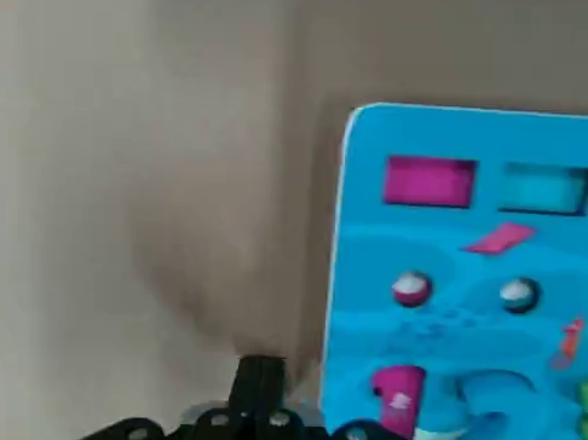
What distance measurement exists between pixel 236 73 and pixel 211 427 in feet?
0.297

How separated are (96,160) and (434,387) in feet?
0.417

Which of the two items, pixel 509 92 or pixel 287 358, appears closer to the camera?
pixel 509 92

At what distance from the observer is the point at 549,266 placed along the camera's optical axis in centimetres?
13.9

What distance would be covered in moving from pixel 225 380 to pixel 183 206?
0.062 meters

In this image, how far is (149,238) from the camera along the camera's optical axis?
0.143 metres

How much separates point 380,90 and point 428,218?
1.52 inches

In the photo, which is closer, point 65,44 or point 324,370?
point 65,44

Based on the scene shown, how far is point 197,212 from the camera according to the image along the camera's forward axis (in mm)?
140

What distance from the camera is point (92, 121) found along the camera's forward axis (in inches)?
5.23

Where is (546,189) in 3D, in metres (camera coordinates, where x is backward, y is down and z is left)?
(-0.134, -0.009, -0.072)

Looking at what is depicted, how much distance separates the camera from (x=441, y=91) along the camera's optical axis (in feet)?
0.427

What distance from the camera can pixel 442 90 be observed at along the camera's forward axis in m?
0.130

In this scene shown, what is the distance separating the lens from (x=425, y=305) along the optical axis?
14.3 centimetres

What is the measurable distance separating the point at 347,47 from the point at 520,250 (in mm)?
76

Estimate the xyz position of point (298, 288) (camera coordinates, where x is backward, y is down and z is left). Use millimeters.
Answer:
(-147, 21, -1)

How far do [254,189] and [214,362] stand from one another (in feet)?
0.199

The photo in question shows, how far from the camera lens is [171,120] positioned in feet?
0.435

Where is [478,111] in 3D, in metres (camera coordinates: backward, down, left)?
(-0.126, -0.029, -0.049)

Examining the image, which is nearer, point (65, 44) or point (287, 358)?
point (65, 44)

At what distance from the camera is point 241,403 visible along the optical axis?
0.118 meters
